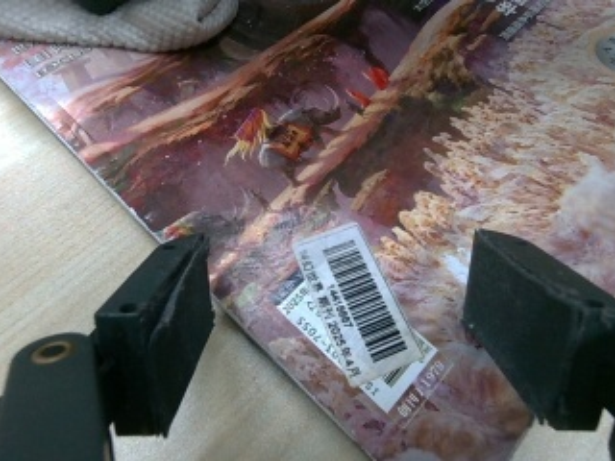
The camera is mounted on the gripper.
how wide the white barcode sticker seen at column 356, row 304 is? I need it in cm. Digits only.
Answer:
1.9
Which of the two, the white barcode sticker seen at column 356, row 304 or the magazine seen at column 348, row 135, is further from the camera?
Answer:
magazine
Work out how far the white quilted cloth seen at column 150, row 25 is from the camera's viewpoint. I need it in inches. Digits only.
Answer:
5.8
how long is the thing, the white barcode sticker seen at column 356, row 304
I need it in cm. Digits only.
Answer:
3.9
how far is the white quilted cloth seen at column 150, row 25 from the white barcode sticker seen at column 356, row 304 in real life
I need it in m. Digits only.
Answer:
0.120
